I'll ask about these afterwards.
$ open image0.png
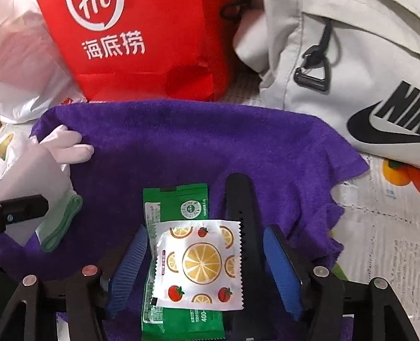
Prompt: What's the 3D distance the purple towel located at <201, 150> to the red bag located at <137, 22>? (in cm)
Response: 14.3 centimeters

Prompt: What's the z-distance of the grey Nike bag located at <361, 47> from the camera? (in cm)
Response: 12.1 centimeters

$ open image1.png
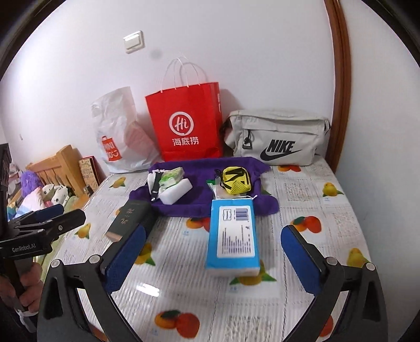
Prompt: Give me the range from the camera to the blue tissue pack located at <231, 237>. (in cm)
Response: 27.3 centimeters

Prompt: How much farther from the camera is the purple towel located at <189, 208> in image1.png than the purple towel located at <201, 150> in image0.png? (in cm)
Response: 16.7 centimeters

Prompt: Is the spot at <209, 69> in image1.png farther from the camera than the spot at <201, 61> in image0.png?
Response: yes

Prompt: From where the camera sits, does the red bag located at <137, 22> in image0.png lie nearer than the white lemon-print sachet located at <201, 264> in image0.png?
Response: no

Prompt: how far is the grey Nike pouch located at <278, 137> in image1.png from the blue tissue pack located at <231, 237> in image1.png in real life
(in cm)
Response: 34.6 centimeters

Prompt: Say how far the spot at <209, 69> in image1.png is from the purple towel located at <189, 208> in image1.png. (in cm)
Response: 47.7 centimeters

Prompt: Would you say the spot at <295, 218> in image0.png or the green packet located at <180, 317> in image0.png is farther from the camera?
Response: the spot at <295, 218> in image0.png

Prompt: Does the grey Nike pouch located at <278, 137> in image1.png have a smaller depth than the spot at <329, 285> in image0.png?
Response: no

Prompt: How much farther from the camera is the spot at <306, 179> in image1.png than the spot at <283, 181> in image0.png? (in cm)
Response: 27.3 centimeters

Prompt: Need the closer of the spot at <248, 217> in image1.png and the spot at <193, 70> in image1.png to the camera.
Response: the spot at <248, 217> in image1.png

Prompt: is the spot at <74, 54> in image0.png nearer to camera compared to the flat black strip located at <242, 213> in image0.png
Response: no

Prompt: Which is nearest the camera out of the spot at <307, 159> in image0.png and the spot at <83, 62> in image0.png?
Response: the spot at <307, 159> in image0.png

